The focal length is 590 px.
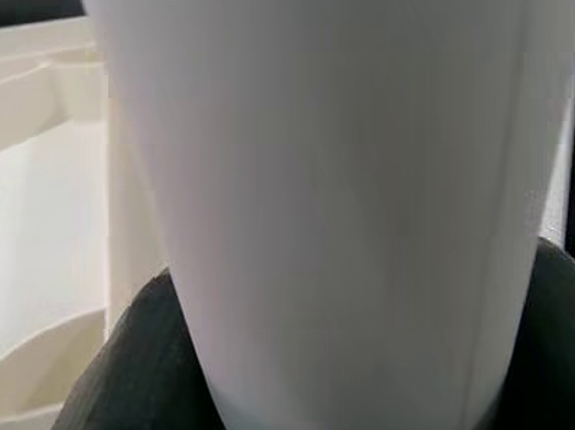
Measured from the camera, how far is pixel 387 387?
0.183 ft

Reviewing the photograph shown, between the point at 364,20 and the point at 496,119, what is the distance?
0.017 m

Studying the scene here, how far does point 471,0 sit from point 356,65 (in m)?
0.011

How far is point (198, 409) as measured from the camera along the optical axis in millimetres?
63

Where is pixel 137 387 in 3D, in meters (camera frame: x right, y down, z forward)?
(-0.015, 0.017, 0.059)

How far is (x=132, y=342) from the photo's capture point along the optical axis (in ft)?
0.211

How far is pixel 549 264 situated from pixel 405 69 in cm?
3.4

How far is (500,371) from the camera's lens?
0.062 metres

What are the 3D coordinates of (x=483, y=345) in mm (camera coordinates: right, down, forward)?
(19, 13, 58)

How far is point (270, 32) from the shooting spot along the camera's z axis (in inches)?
1.88

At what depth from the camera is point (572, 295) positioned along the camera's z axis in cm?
6.4

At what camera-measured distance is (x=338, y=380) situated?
55mm

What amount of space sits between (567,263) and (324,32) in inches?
1.73

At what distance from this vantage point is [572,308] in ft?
0.206

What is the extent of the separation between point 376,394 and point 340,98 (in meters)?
0.028

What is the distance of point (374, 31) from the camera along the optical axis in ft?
0.155

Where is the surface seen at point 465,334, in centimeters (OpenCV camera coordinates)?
(1.7, 1.1, 5.6)
